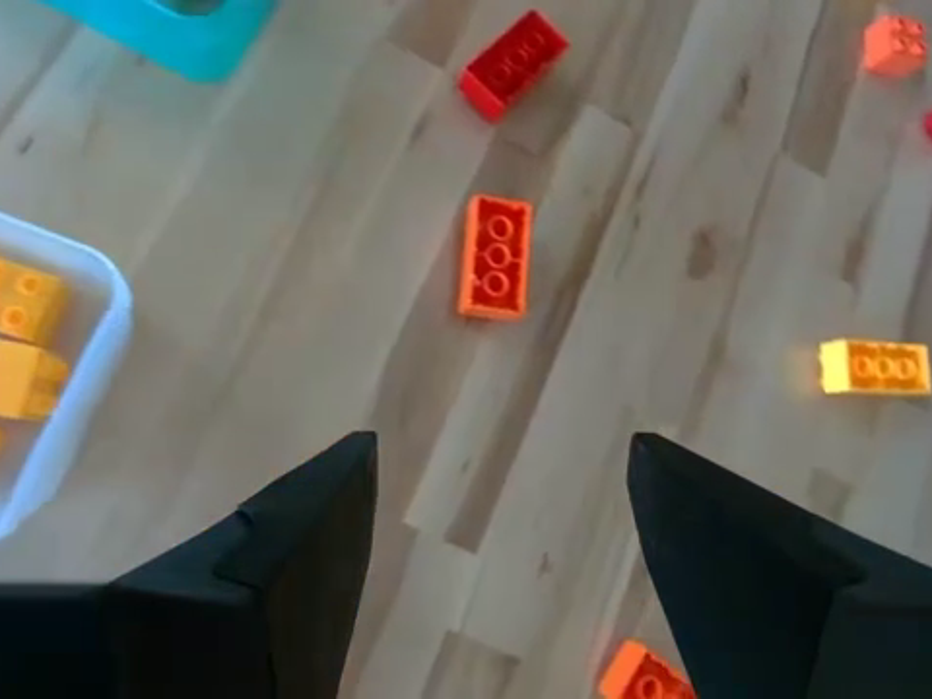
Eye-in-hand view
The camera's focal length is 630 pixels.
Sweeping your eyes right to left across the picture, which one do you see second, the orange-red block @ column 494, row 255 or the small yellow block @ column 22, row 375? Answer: The small yellow block
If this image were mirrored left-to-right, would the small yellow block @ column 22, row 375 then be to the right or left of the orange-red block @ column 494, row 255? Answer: Right
